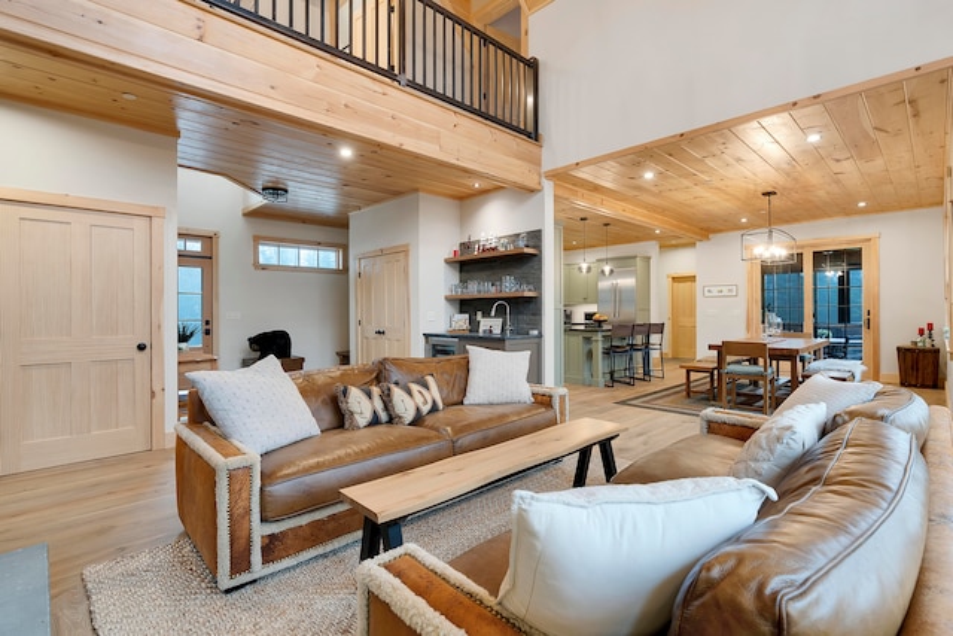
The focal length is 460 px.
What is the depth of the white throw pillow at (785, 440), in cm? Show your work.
Opposite edges: (820, 402), (748, 477)
Real size: about 31.8 cm
Size in pixels = sqrt((820 - 748)^2 + (477 - 402)^2) = 104 px
Depth = focal length * real size / size in pixels = 460 * 31.8 / 104 = 140.7 cm
